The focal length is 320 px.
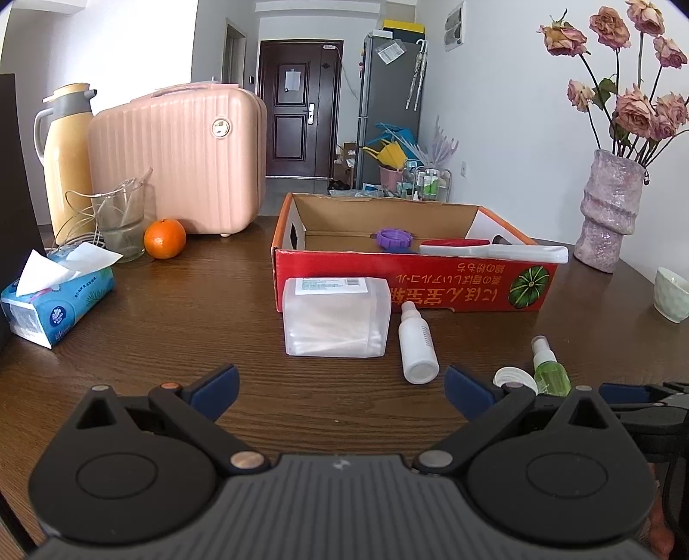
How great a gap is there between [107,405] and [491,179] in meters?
1.66

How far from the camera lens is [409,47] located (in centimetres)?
227.1

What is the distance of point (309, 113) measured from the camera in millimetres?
4068

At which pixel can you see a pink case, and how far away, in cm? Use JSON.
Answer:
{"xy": [181, 159], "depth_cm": 40.5}

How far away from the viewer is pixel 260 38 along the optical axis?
340.3cm

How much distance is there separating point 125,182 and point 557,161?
1244mm

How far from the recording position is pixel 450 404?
9.03 inches

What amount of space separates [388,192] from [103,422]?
264.7cm

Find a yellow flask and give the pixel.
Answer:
[67, 154]

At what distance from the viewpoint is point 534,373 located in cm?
25.9

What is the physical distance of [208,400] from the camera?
0.338ft

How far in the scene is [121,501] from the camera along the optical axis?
38mm

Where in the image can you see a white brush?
(463,251)

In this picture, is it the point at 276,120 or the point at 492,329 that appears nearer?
the point at 492,329

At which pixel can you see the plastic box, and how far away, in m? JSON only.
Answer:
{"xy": [336, 317], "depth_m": 0.246}

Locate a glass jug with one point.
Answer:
(121, 223)

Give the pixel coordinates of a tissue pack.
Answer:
[56,297]

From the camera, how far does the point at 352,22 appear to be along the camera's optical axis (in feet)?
10.92

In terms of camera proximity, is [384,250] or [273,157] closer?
[384,250]

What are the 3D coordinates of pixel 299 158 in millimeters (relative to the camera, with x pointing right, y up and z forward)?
(-633, 1865, 4401)

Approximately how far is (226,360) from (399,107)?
2958mm

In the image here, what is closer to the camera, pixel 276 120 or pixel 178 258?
pixel 178 258

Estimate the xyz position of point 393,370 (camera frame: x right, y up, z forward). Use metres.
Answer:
(0.043, -0.070, 0.261)
